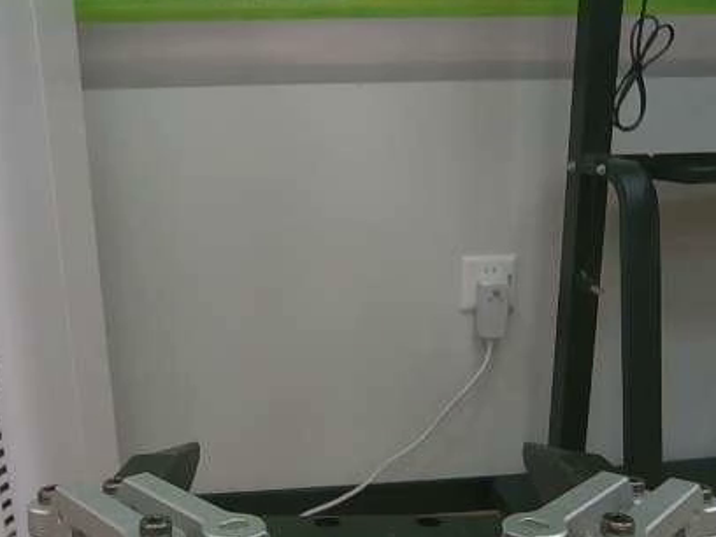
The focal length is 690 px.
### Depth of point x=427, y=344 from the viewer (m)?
~1.075 metres.

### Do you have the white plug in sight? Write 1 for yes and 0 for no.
1

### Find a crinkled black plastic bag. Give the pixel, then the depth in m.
No crinkled black plastic bag in this image.

